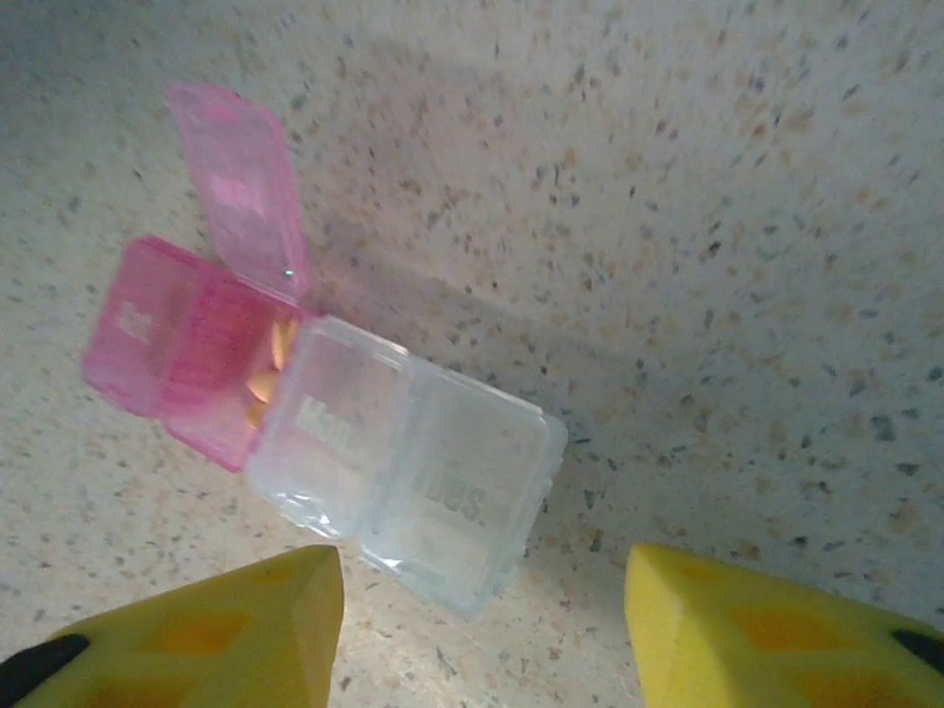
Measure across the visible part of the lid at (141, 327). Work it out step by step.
Physical span: about 4.0 cm
Endpoints: (113, 403), (172, 246)
Apparent span = sqrt((172 - 113)^2 + (403 - 246)^2) = 168 px
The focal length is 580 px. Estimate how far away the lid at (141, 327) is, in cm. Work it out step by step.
Distance from the camera = focal length * physical span / apparent span = 580 * 4.0 / 168 = 13.8 cm
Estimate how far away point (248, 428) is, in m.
0.14
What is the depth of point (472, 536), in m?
0.10
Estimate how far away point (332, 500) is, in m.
0.11
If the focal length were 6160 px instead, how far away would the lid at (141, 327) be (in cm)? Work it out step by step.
Distance from the camera = focal length * physical span / apparent span = 6160 * 4.0 / 168 = 146.7 cm
